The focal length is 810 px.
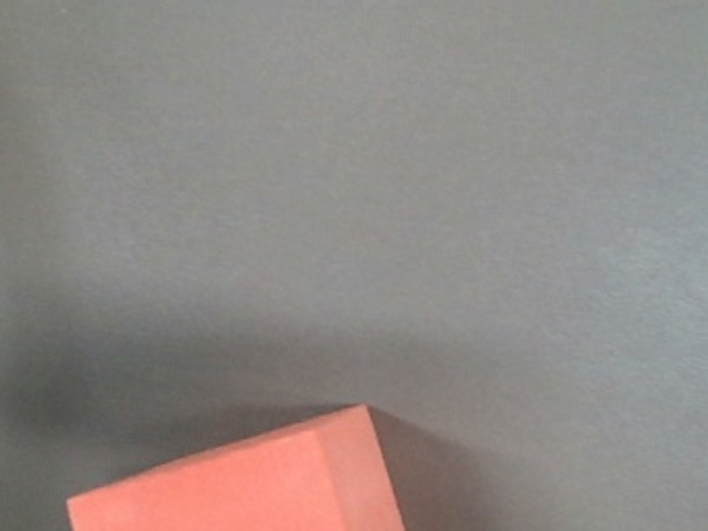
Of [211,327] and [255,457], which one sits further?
[211,327]

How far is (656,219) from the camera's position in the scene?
20.6 centimetres

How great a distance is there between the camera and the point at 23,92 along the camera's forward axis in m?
0.246

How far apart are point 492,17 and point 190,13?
0.085 m

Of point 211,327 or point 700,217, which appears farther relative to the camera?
point 211,327

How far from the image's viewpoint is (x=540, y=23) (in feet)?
0.711

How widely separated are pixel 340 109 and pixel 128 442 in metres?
0.112

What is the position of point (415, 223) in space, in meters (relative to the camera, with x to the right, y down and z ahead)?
(0.017, -0.011, 0.218)

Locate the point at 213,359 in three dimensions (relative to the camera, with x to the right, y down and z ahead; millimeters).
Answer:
(-39, 27, 227)

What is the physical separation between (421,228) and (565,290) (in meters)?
0.041

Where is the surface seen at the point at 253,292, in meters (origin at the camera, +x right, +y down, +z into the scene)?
(-0.028, 0.008, 0.226)

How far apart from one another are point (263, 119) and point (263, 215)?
0.087 ft

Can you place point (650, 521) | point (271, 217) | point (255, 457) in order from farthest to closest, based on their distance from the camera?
point (271, 217)
point (650, 521)
point (255, 457)

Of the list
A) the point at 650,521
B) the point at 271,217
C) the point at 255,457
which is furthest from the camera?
the point at 271,217

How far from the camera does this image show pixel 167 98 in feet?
0.775

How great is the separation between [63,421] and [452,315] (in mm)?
118

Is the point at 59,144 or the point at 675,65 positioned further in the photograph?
the point at 59,144

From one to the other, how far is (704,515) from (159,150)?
17.7cm

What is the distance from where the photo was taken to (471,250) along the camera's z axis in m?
0.215

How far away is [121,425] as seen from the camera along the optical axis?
230mm

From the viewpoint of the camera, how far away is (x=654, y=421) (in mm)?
201

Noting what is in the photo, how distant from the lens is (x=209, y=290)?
229mm

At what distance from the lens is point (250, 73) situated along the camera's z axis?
0.232 meters
